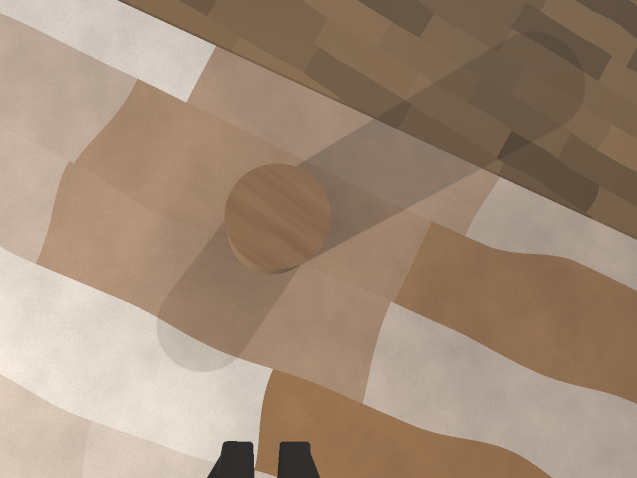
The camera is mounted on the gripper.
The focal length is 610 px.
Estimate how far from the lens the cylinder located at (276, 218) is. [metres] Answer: 0.25 m.
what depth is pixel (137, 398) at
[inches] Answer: 11 in.
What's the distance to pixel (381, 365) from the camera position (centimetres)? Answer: 31 cm.
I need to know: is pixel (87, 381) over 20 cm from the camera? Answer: Yes.
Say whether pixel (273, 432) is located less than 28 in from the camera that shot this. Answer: Yes.
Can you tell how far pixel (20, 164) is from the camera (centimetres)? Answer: 29 cm.
